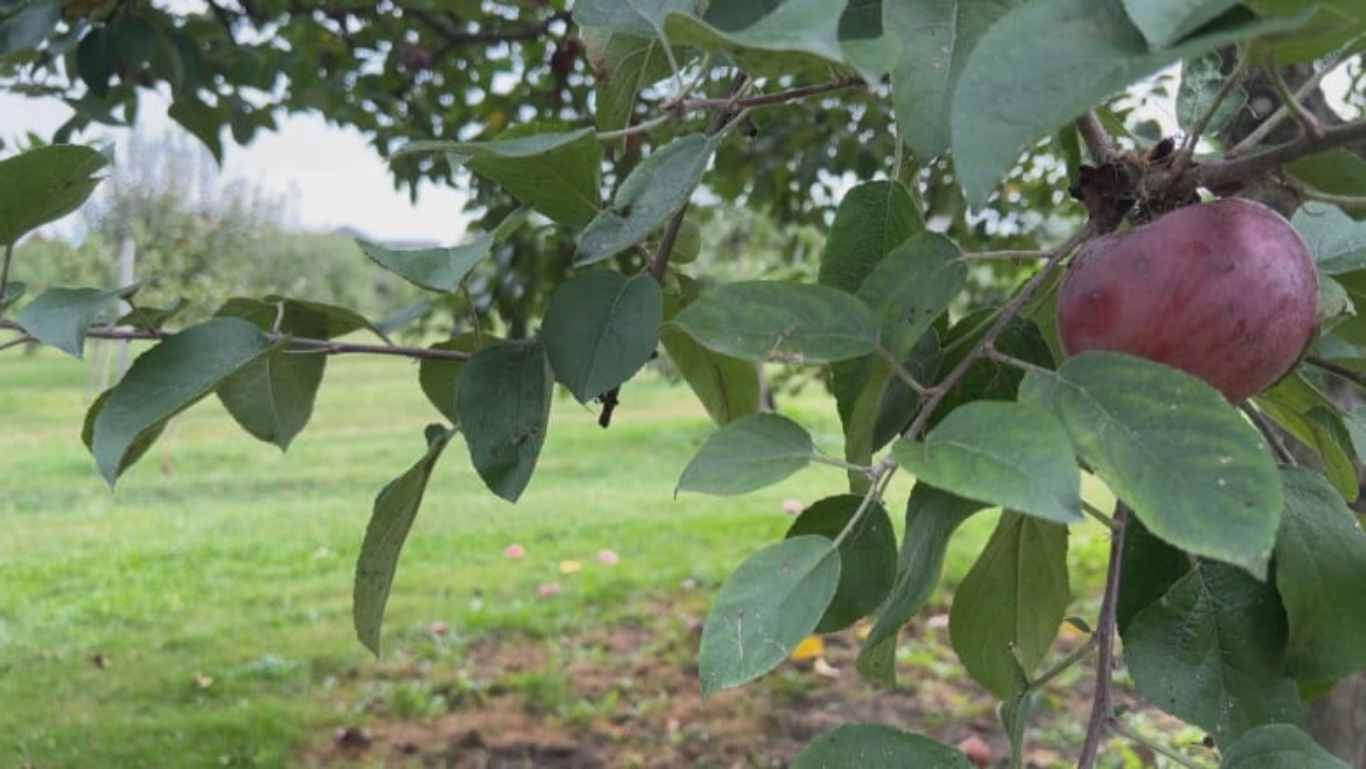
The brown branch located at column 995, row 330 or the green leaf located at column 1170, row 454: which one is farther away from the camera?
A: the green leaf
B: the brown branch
B
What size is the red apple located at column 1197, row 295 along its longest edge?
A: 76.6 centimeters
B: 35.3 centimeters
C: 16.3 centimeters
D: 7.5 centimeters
D
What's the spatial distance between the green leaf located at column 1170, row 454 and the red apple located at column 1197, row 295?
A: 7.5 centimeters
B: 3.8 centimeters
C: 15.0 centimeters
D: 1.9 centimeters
A
